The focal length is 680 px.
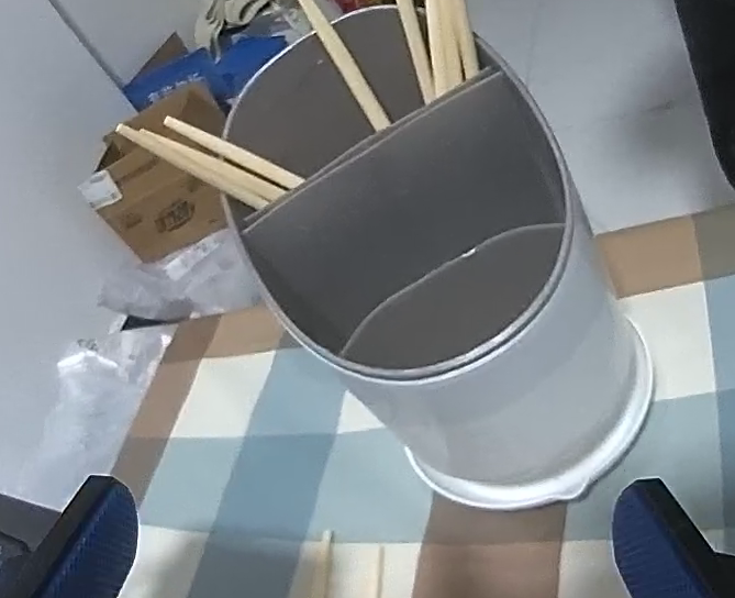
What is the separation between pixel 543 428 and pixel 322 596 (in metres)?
0.133

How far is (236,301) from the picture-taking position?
1131mm

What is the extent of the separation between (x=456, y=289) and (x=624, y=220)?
800 millimetres

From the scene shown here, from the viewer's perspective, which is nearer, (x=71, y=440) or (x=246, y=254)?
(x=246, y=254)

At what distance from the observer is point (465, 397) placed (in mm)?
209

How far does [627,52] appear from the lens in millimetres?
1215

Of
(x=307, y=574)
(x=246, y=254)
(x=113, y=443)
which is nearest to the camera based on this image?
(x=246, y=254)

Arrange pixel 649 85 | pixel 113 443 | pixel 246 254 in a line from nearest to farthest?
pixel 246 254, pixel 113 443, pixel 649 85

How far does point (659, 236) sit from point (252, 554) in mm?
263

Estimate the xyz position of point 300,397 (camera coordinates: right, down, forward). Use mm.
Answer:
(-38, 56, 382)

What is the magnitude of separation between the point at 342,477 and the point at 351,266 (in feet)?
0.422

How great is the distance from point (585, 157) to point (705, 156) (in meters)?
0.210

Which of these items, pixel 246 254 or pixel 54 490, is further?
pixel 54 490

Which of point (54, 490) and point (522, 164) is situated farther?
point (54, 490)

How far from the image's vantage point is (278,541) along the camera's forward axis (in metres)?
0.318

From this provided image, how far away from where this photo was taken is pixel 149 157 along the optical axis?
3.683ft

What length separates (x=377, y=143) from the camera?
22.7cm

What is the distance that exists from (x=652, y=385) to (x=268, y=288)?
16.9 cm

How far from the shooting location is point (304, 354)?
0.406 m

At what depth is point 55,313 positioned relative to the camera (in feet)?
3.831

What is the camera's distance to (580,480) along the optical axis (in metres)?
0.243

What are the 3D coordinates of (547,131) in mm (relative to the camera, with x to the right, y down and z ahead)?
(57, -53, 205)

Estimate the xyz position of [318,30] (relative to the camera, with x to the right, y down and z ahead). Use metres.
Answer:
(-0.019, -0.099, 0.236)
